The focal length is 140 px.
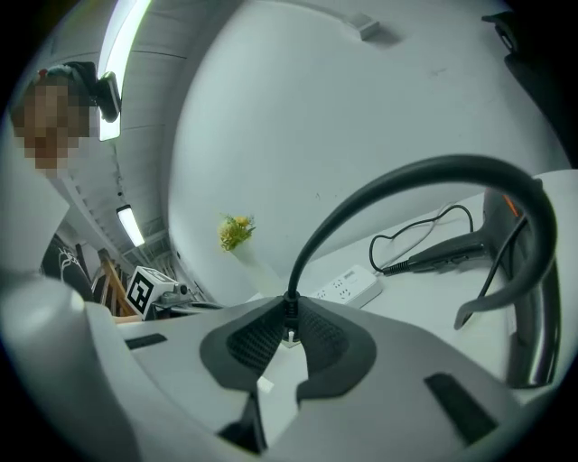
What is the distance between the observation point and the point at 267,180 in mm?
579

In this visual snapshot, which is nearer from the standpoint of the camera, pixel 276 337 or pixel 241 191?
pixel 276 337

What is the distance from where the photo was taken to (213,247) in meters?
1.180

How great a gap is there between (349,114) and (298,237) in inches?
20.18

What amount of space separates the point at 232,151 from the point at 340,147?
20.97 inches

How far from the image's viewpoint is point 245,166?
0.613 metres

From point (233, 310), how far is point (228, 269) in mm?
1276

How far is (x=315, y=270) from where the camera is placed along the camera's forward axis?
48.6cm

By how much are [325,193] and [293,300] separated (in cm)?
43.8

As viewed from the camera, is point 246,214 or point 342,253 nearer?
point 342,253

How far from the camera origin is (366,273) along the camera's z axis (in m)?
0.244

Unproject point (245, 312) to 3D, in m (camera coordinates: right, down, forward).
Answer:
(-0.029, 0.053, 0.078)

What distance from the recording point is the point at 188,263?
2.222 metres

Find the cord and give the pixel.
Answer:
(406,177)

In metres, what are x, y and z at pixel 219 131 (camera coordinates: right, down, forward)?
(-0.388, -0.547, 0.604)

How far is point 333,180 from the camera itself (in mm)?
442

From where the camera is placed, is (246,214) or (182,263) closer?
(246,214)

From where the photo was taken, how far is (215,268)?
54.73 inches
